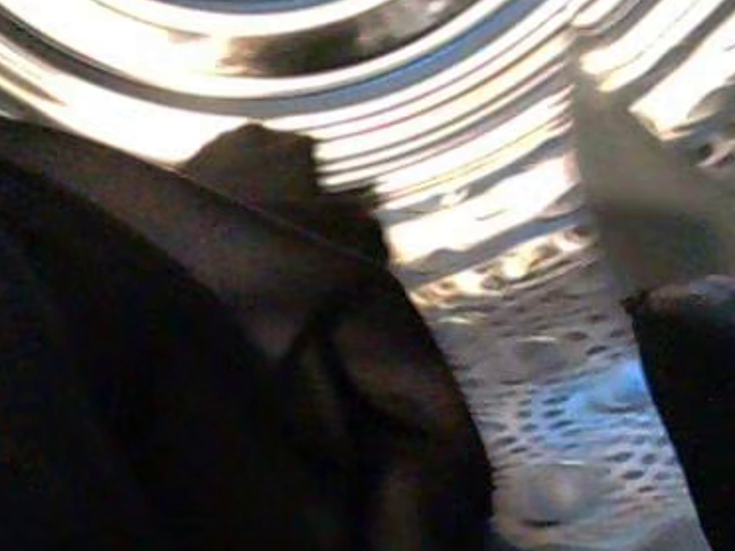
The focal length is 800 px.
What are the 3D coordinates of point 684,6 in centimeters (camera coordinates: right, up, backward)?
(14.7, 12.5, -39.7)

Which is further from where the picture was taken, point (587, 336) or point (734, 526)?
point (587, 336)

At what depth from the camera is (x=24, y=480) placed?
2.36 inches

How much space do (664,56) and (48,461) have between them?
0.395 m

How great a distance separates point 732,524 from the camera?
0.086 metres

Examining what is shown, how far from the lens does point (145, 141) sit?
1.532 feet

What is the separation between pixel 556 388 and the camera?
39.1cm

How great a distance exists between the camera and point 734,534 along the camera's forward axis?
0.086m

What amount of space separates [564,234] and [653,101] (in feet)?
0.242

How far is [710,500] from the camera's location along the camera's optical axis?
0.087 meters

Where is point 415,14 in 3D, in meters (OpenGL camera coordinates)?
(0.025, 0.142, -0.451)

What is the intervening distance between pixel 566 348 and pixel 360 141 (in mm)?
163

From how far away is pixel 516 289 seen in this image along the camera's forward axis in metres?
0.416

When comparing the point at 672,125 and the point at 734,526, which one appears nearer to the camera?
the point at 734,526

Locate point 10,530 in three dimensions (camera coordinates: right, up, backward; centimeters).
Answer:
(-2.7, -1.9, -5.8)

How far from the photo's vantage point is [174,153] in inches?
18.40

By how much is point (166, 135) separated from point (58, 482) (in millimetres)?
426

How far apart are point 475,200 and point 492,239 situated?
2.5cm

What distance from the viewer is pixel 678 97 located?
39.3 cm

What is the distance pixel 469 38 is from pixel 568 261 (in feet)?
0.440
